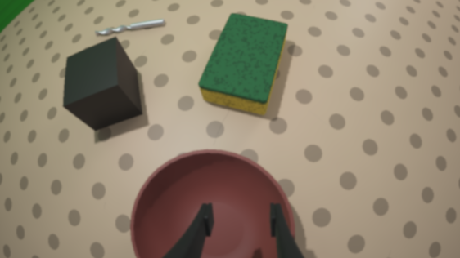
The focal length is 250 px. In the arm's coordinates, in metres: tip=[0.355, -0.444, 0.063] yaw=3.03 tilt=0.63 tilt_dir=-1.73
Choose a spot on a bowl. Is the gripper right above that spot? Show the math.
Bowl: pixel (236, 217)
Going straight down, the gripper lands at: (245, 216)
Offset right in the picture ≈ -0.007 m
Offset up in the picture ≈ -0.001 m
Picture right, in the arm's axes = (cos(yaw), sin(yaw)) = (cos(3.03), sin(3.03)) = (-0.994, 0.111)
Picture up, in the arm's axes = (-sin(yaw), cos(yaw)) = (-0.111, -0.994)
Move = offset right × picture right + offset up × picture up = -0.007 × (-0.994, 0.111) + (-0.001) × (-0.111, -0.994) = (0.007, 0.000) m
New position = tip + move = (0.355, -0.444) + (0.007, 0.000) = (0.362, -0.444) m
Length of the move = √(0.007² + 0.000²) = 0.007 m
Lined up (within 0.02 m)? 0.007 < 0.02, so yes
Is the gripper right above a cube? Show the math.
Cube: pixel (101, 85)
Going straight down, the gripper lands at: (245, 216)
Offset right in the picture ≈ -0.131 m
Offset up in the picture ≈ 0.104 m
Picture right, in the arm's axes = (cos(yaw), sin(yaw)) = (cos(3.03), sin(3.03)) = (-0.994, 0.111)
Picture up, in the arm's axes = (-sin(yaw), cos(yaw)) = (-0.111, -0.994)
Move = offset right × picture right + offset up × picture up = -0.131 × (-0.994, 0.111) + 0.104 × (-0.111, -0.994) = (0.119, -0.118) m
New position = tip + move = (0.355, -0.444) + (0.119, -0.118) = (0.474, -0.562) m
Length of the move = √(0.119² + (-0.118)²) = 0.168 m
Lined up (within 0.02 m)? 0.168 ≥ 0.02, so no
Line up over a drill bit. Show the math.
Drill bit: pixel (133, 26)
Going straight down, the gripper lands at: (245, 216)
Offset right in the picture ≈ -0.157 m
Offset up in the picture ≈ 0.235 m
Picture right, in the arm's axes = (cos(yaw), sin(yaw)) = (cos(3.03), sin(3.03)) = (-0.994, 0.111)
Picture up, in the arm's axes = (-sin(yaw), cos(yaw)) = (-0.111, -0.994)
Move = offset right × picture right + offset up × picture up = -0.157 × (-0.994, 0.111) + 0.235 × (-0.111, -0.994) = (0.130, -0.251) m
New position = tip + move = (0.355, -0.444) + (0.130, -0.251) = (0.485, -0.695) m
Length of the move = √(0.130² + (-0.251)²) = 0.283 m
Lined up already (within 0.02 m)? 0.283 ≥ 0.02, so no
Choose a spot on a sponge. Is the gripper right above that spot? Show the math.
Sponge: pixel (244, 63)
Going straight down, the gripper lands at: (245, 216)
Offset right in the picture ≈ 0.000 m
Offset up in the picture ≈ 0.146 m
Picture right, in the arm's axes = (cos(yaw), sin(yaw)) = (cos(3.03), sin(3.03)) = (-0.994, 0.111)
Picture up, in the arm's axes = (-sin(yaw), cos(yaw)) = (-0.111, -0.994)
Move = offset right × picture right + offset up × picture up = 0.000 × (-0.994, 0.111) + 0.146 × (-0.111, -0.994) = (-0.016, -0.145) m
New position = tip + move = (0.355, -0.444) + (-0.016, -0.145) = (0.339, -0.589) m
Length of the move = √((-0.016)² + (-0.145)²) = 0.146 m
Lined up (within 0.02 m)? 0.146 ≥ 0.02, so no
